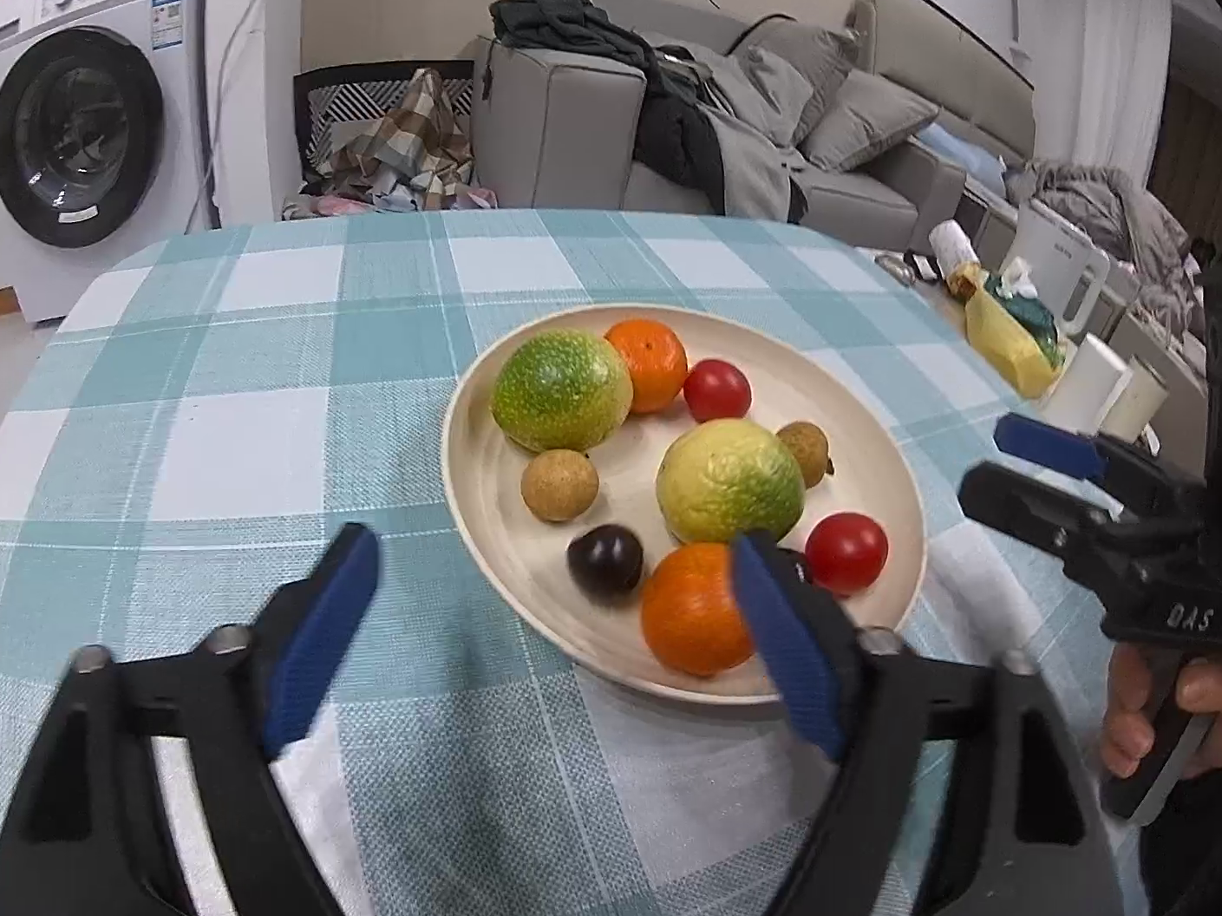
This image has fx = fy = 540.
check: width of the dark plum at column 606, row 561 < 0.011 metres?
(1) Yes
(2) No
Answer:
(2) No
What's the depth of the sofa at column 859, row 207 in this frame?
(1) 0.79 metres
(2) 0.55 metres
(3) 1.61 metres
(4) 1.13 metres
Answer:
(4) 1.13 metres
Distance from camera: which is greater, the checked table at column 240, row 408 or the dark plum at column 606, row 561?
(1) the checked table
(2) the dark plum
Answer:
(1) the checked table
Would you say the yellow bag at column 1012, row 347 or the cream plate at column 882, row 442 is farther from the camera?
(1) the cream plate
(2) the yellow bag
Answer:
(2) the yellow bag
